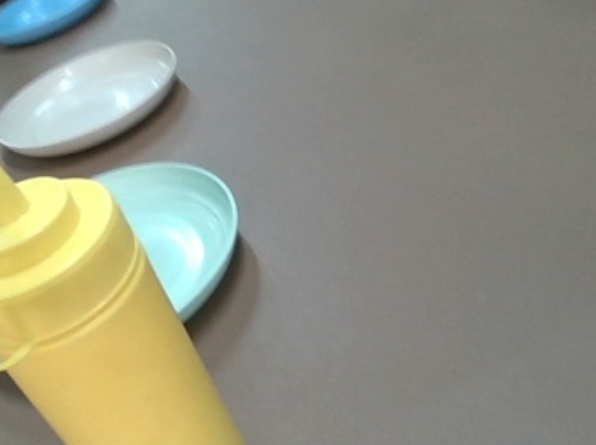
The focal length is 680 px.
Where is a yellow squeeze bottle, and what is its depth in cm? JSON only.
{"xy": [49, 274], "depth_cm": 18.3}
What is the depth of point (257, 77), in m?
0.636
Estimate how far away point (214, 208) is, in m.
0.471
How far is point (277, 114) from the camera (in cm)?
57.2
